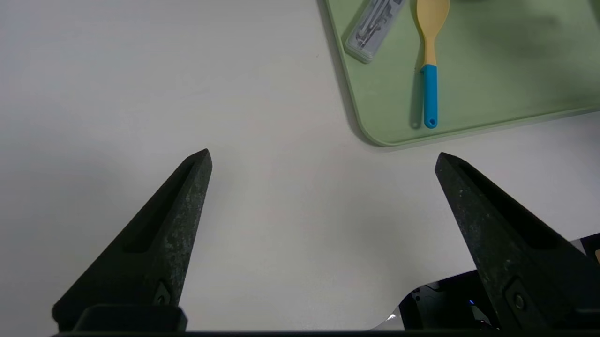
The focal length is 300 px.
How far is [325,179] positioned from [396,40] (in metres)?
0.186

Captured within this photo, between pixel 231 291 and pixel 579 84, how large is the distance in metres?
0.481

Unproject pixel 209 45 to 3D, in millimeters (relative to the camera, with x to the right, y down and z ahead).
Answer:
(-93, -129, 311)

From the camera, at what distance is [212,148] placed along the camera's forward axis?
0.958 ft

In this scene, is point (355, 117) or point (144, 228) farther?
point (355, 117)

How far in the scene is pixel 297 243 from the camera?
28.8 centimetres

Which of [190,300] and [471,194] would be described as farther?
[190,300]

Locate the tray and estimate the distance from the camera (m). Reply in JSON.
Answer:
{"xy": [491, 70], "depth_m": 0.360}

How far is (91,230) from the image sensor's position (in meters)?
0.262

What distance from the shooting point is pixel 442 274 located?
1.002 ft

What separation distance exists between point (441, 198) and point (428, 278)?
0.084 metres

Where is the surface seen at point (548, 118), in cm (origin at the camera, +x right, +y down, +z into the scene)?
(30.2, -6.4, 36.2)

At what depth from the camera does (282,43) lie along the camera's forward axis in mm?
325

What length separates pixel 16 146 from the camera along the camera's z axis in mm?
266

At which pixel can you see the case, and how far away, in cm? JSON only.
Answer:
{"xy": [372, 28], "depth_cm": 33.1}

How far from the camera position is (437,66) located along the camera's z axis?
34.9cm

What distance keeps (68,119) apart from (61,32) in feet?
0.293

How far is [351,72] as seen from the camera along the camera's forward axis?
329 millimetres

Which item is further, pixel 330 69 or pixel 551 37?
pixel 551 37

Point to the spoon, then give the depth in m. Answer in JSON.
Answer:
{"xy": [429, 60], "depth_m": 0.336}
